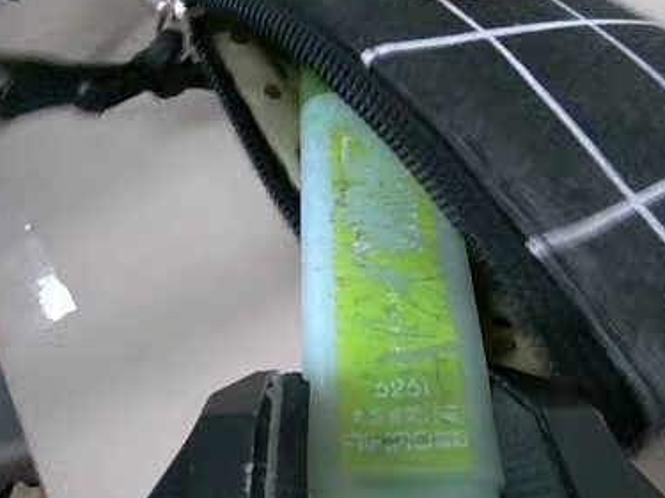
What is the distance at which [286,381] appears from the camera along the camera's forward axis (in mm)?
91

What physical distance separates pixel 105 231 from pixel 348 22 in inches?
5.44

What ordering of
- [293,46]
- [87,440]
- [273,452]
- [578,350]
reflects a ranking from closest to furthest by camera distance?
[273,452] < [578,350] < [293,46] < [87,440]

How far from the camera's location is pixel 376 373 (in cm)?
9.1

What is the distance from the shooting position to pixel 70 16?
0.298 metres

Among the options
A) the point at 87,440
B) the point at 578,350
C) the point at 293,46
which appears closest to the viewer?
the point at 578,350

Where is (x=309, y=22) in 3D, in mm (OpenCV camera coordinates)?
(-4, -39, 125)

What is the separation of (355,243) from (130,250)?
0.459 ft

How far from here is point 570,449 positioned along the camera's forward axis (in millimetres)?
72

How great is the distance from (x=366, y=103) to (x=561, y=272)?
0.141 feet

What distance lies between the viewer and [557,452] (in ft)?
0.233

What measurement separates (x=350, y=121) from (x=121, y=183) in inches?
5.73

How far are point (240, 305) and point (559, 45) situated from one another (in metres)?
0.110

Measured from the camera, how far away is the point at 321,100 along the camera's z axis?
0.399 ft

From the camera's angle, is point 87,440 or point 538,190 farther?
point 87,440

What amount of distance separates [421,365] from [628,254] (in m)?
0.037

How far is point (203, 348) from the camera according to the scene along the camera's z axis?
19.9 cm

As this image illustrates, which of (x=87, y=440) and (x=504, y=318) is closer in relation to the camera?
(x=504, y=318)

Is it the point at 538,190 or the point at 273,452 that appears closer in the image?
the point at 273,452

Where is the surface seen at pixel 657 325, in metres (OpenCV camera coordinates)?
(0.045, 0.011, 0.097)

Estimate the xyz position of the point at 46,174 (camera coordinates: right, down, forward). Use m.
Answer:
(-0.105, -0.027, 0.257)

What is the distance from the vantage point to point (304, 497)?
0.070 meters

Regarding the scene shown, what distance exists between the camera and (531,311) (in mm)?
101
